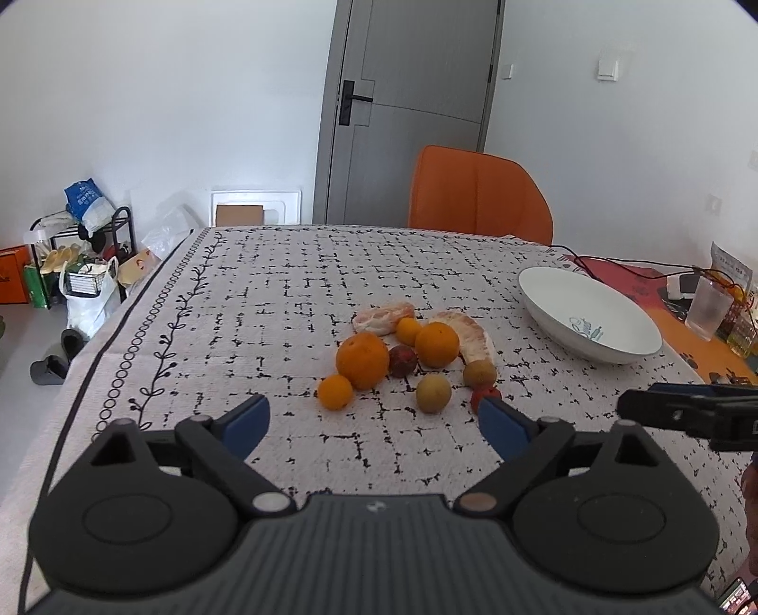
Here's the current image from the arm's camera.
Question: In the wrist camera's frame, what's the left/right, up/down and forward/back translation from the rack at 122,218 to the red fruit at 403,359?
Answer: Right by 132.8 cm / down by 53.5 cm / back by 114.9 cm.

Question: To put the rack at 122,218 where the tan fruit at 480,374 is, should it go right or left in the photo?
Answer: Right.

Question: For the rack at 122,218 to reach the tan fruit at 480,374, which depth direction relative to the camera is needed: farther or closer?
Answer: Closer.

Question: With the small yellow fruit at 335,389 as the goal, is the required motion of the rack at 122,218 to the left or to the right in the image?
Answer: Right.

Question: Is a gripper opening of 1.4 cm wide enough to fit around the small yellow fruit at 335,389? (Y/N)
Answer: N.

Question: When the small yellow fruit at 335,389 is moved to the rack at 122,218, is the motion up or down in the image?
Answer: Up.

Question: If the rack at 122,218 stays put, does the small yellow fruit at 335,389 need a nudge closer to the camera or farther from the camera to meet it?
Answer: Farther.

